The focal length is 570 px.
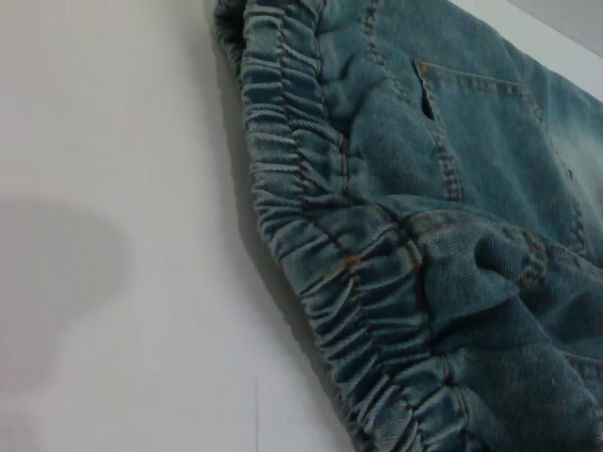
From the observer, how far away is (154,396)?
0.595 feet

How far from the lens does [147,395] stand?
0.18m

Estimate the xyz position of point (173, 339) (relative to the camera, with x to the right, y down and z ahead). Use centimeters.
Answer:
(-4.1, 3.6, 19.2)

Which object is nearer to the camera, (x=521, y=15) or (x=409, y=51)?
(x=409, y=51)

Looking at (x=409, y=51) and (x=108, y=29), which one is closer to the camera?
(x=108, y=29)

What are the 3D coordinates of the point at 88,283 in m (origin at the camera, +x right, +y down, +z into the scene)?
(-0.065, 0.017, 0.181)

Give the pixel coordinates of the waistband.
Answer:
[320,254]

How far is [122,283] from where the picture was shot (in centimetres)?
18.8

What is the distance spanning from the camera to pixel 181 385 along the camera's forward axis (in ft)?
0.62

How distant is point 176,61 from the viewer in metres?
0.24

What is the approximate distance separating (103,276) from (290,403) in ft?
0.27

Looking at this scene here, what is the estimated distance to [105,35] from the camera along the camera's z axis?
22.4 cm

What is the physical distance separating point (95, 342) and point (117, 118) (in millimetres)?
84

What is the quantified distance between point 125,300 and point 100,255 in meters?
0.02

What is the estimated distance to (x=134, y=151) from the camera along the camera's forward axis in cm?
21.1

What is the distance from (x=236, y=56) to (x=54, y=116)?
9.1 centimetres

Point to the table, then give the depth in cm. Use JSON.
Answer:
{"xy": [113, 142], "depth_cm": 20.7}

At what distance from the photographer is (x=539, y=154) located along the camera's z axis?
1.147ft

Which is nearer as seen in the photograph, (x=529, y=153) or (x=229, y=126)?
(x=229, y=126)
